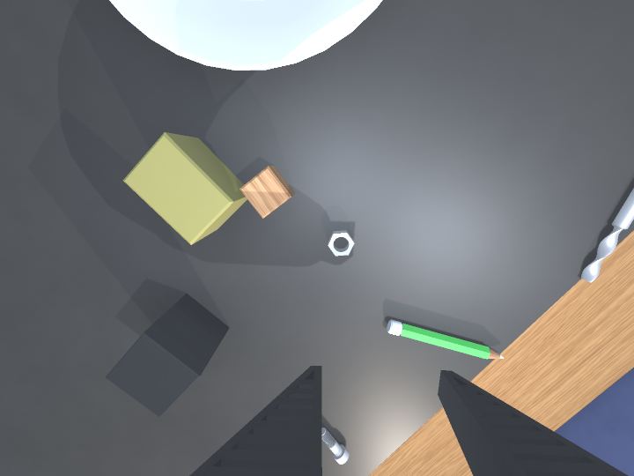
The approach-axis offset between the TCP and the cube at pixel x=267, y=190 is 8 centimeters.
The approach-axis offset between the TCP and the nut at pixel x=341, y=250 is 10 centimeters.
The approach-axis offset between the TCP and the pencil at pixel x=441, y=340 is 9 centimeters.
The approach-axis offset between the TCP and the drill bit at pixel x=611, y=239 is 9 centimeters.
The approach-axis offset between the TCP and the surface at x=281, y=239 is 11 centimeters.
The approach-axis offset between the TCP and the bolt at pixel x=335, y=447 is 10 centimeters.
